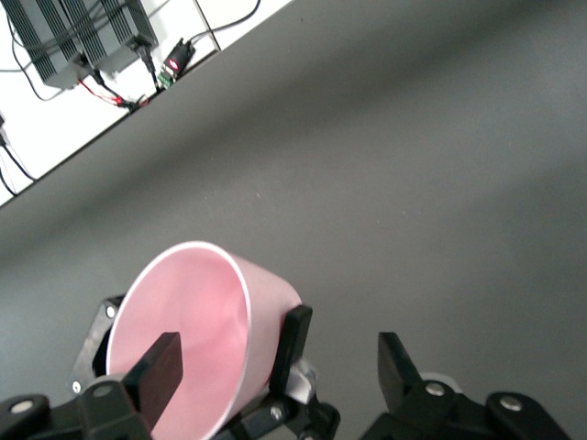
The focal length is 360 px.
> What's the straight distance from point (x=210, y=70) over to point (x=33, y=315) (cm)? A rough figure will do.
74 centimeters
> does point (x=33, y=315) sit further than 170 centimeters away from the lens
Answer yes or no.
No
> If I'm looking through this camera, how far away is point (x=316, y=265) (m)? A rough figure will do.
0.62 meters
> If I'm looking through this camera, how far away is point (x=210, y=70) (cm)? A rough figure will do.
61 centimeters
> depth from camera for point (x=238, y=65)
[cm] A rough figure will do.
60 centimeters
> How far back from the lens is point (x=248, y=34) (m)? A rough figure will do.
0.58 meters
